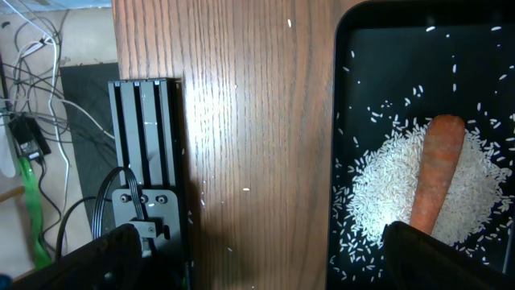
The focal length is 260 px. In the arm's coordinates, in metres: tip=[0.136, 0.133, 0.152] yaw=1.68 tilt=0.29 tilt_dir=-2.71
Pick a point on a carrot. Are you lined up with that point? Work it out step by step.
Carrot: pixel (446, 130)
Spot straight below the gripper: (274, 150)
Error right in the picture: about 0.140 m
Error up in the picture: about 0.027 m
Picture right, in the arm's axes = (cos(yaw), sin(yaw)) = (cos(1.68), sin(1.68)) = (-0.109, 0.994)
Picture up, in the arm's axes = (-sin(yaw), cos(yaw)) = (-0.994, -0.109)
Move = error right * picture right + error up * picture up = 0.140 * (-0.109, 0.994) + 0.027 * (-0.994, -0.109) = (-0.042, 0.136) m
Target = tip + move = (0.136, 0.133) + (-0.042, 0.136) = (0.094, 0.269) m
Length of the move = sqrt((-0.042)^2 + 0.136^2) = 0.142 m
Lined up (within 0.02 m)? 0.142 >= 0.02, so no
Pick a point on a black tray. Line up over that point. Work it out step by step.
Black tray: pixel (403, 60)
Spot straight below the gripper: (274, 150)
Error right in the picture: about 0.111 m
Error up in the picture: about 0.085 m
Picture right, in the arm's axes = (cos(yaw), sin(yaw)) = (cos(1.68), sin(1.68)) = (-0.109, 0.994)
Picture up, in the arm's axes = (-sin(yaw), cos(yaw)) = (-0.994, -0.109)
Move = error right * picture right + error up * picture up = 0.111 * (-0.109, 0.994) + 0.085 * (-0.994, -0.109) = (-0.097, 0.101) m
Target = tip + move = (0.136, 0.133) + (-0.097, 0.101) = (0.039, 0.234) m
Length of the move = sqrt((-0.097)^2 + 0.101^2) = 0.140 m
Lined up before moving (within 0.02 m)? 0.140 >= 0.02, so no
